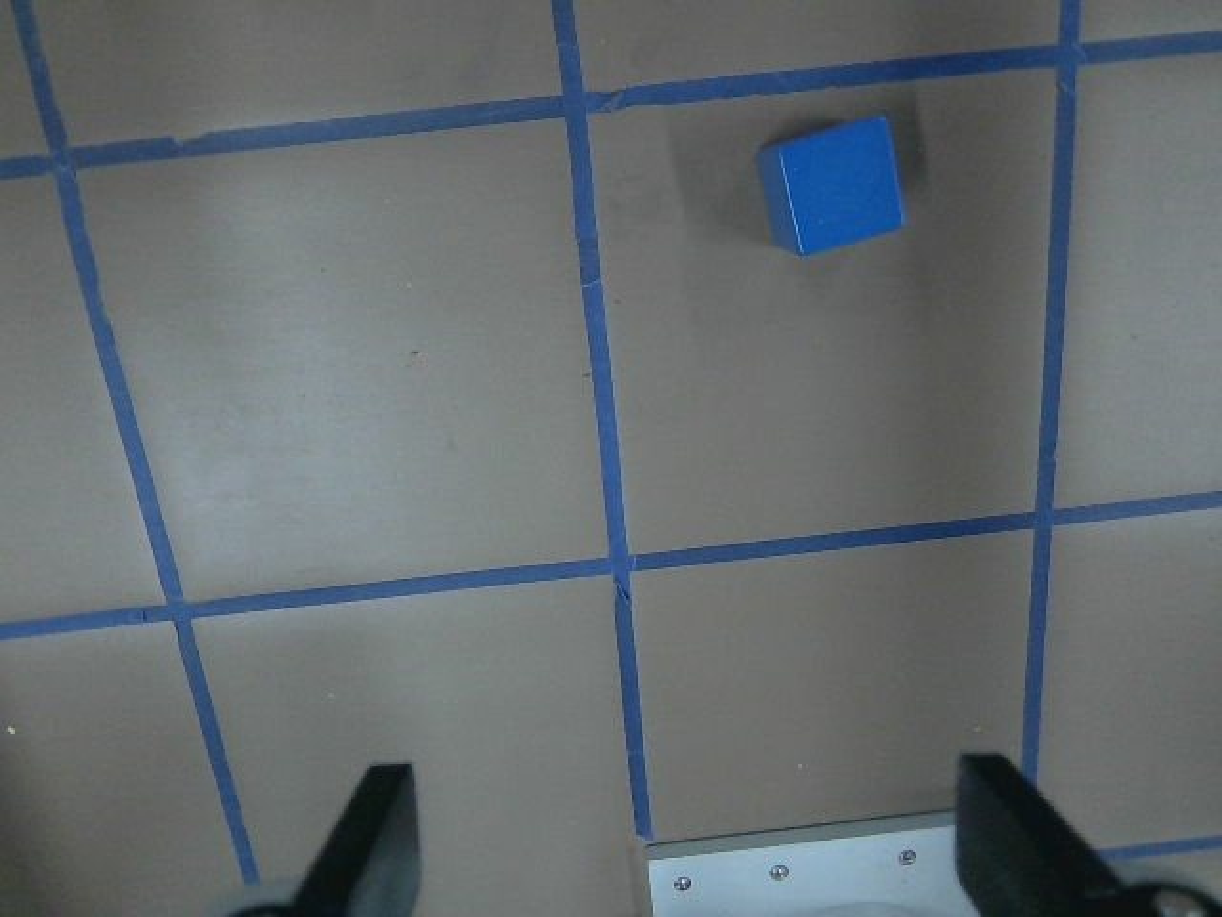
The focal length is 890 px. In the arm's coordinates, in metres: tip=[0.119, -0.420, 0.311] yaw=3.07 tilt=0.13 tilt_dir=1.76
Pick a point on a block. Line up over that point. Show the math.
Block: pixel (829, 180)
Going straight down, the gripper lands at: (616, 426)
Offset right in the picture: about 0.095 m
Offset up in the picture: about 0.118 m
Picture right, in the arm's axes = (cos(yaw), sin(yaw)) = (cos(3.07), sin(3.07)) = (-0.997, 0.072)
Picture up, in the arm's axes = (-sin(yaw), cos(yaw)) = (-0.072, -0.997)
Move = offset right * picture right + offset up * picture up = 0.095 * (-0.997, 0.072) + 0.118 * (-0.072, -0.997) = (-0.103, -0.111) m
Target = tip + move = (0.119, -0.420) + (-0.103, -0.111) = (0.016, -0.531) m
Length of the move = sqrt((-0.103)^2 + (-0.111)^2) = 0.151 m
Lined up to begin with (within 0.02 m)? 0.151 >= 0.02, so no
